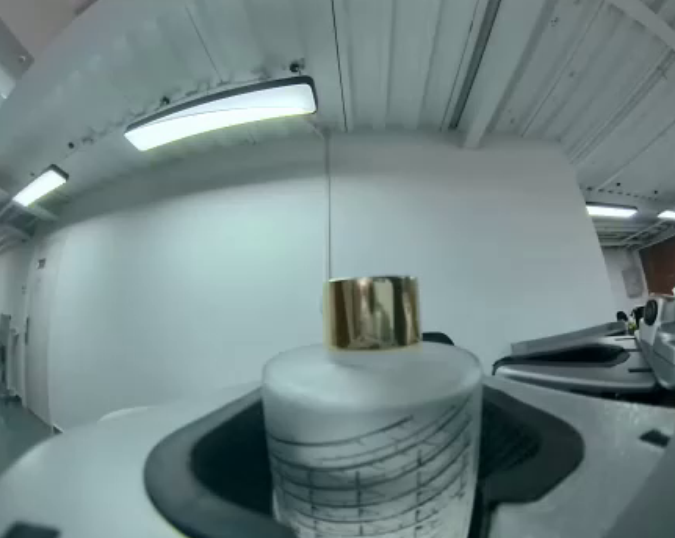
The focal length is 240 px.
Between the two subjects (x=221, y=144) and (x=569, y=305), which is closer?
(x=569, y=305)

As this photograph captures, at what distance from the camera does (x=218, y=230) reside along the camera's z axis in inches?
58.37

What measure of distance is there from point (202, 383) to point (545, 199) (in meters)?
2.566

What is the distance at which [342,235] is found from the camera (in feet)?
4.502

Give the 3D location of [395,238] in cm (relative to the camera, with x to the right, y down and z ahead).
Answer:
(33.3, -17.9, 132.9)

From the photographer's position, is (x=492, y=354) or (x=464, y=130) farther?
(x=464, y=130)

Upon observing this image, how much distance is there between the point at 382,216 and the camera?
1379mm

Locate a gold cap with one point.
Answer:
(373, 312)

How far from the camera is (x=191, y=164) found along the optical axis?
1.706m

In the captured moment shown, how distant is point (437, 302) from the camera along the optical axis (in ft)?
3.903

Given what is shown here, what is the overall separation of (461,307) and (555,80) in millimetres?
1710

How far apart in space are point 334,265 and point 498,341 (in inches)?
40.26

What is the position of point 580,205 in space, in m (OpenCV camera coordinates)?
(1.871, -0.508, 1.234)

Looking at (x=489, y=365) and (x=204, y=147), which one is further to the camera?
(x=204, y=147)

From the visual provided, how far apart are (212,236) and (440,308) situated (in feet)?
4.805

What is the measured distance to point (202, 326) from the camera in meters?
1.314

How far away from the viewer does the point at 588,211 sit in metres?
1.211

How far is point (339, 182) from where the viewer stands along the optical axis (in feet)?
4.872
